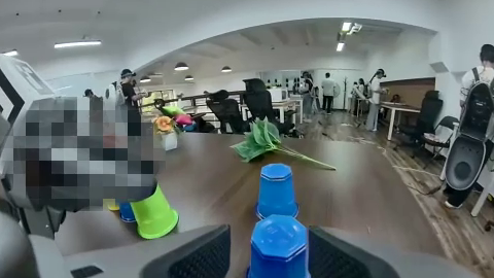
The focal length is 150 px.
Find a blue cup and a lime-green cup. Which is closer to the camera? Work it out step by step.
Blue cup: pixel (275, 188), depth ≈ 21.8 cm
Lime-green cup: pixel (156, 218), depth ≈ 19.5 cm
Compare the depths: 19.5 < 21.8
Answer: lime-green cup
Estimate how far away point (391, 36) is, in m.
2.782
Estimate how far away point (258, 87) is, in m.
1.786
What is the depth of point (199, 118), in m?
2.340
